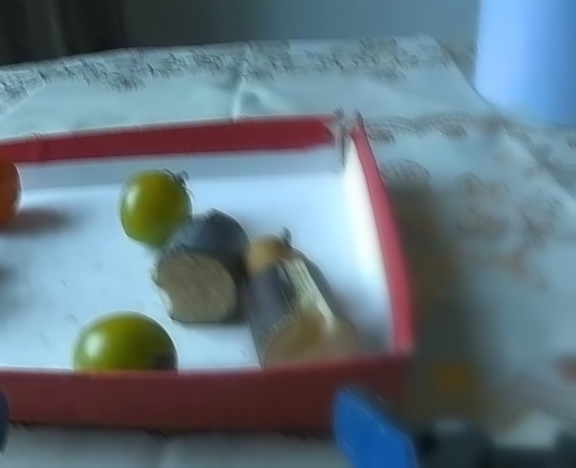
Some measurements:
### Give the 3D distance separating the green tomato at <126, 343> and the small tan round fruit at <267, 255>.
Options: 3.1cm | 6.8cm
6.8cm

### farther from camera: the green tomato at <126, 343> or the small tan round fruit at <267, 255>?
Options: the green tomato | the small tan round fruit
the small tan round fruit

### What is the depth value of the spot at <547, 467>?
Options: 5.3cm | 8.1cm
8.1cm

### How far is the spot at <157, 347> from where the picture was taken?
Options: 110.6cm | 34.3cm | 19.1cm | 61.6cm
19.1cm

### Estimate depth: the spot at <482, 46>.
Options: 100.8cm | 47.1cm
47.1cm

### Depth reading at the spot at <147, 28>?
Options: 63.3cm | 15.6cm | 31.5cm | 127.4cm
127.4cm

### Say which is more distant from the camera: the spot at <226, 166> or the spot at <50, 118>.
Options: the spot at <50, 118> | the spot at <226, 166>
the spot at <50, 118>

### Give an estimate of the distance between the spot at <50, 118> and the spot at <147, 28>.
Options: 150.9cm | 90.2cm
90.2cm

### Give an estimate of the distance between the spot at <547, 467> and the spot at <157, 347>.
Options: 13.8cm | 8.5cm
13.8cm

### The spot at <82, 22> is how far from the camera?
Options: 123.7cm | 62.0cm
123.7cm

